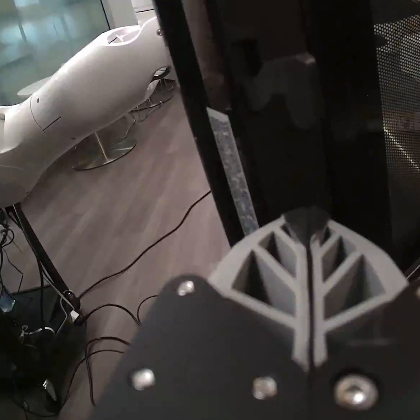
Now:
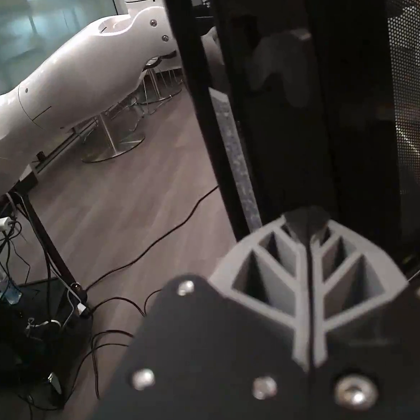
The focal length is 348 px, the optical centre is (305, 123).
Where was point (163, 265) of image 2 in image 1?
[156, 271]
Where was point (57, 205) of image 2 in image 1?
[50, 212]
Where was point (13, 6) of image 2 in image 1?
[3, 14]
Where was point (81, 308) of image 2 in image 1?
[75, 315]
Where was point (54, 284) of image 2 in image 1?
[47, 292]
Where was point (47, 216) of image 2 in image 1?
[40, 223]
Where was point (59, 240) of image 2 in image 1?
[52, 247]
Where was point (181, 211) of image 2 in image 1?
[173, 217]
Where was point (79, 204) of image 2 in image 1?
[70, 212]
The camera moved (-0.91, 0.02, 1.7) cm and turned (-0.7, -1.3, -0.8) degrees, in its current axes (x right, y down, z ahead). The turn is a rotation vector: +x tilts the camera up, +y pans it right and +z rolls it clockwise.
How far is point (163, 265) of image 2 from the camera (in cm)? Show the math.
In image 1: (156, 271)
Lens distortion: too large to triangulate
Depth ≈ 154.5 cm
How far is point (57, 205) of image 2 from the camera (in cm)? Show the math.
In image 1: (50, 212)
Lens distortion: too large to triangulate
Depth ≈ 222.7 cm
